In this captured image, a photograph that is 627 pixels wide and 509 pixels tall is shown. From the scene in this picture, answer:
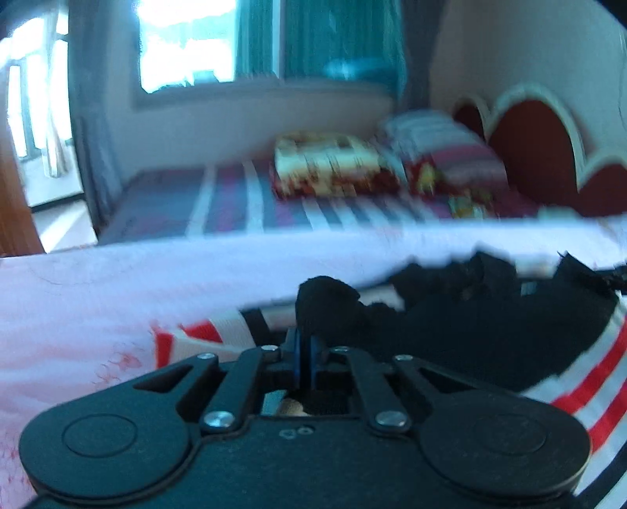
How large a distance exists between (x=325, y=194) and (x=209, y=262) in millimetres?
851

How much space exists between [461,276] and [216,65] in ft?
5.559

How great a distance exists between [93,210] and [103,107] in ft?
1.827

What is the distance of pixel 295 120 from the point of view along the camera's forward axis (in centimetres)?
144.5

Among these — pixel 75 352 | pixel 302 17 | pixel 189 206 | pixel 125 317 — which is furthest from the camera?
pixel 302 17

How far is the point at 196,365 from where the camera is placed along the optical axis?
8.8 centimetres

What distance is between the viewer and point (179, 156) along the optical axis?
1384mm

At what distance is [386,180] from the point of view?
1.066 m

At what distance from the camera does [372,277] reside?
10.09 inches

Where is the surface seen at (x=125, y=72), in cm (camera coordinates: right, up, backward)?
(-97.6, 102.3, -105.3)

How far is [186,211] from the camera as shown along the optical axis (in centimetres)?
98.7

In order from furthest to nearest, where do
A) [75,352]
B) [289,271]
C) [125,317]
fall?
1. [289,271]
2. [125,317]
3. [75,352]

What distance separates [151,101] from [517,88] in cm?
193.1

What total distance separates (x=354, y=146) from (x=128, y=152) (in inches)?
46.98

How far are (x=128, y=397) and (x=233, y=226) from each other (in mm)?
874

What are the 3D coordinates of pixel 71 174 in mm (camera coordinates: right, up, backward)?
(-2481, 945, -2158)

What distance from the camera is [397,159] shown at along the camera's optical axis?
1267 mm

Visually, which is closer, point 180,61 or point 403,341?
point 403,341

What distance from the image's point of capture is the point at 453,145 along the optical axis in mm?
1086

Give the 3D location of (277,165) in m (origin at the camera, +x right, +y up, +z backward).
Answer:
(-0.122, 0.384, -1.078)

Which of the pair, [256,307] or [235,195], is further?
[235,195]

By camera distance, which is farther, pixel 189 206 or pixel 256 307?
pixel 189 206

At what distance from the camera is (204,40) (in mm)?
1197
